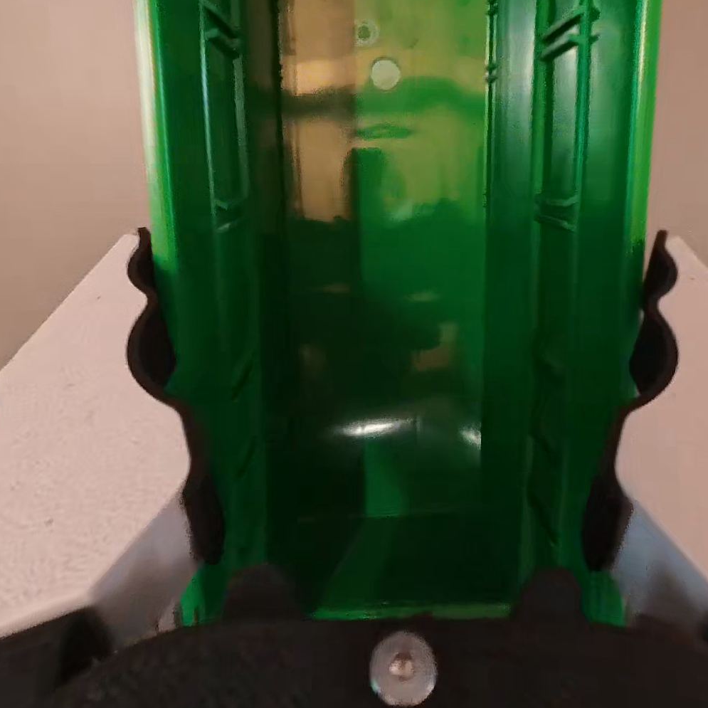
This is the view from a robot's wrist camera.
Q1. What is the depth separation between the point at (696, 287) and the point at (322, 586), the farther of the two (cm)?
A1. About 12 centimeters

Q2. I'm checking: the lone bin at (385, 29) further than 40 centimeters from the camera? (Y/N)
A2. N

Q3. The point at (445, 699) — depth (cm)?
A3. About 5 centimeters

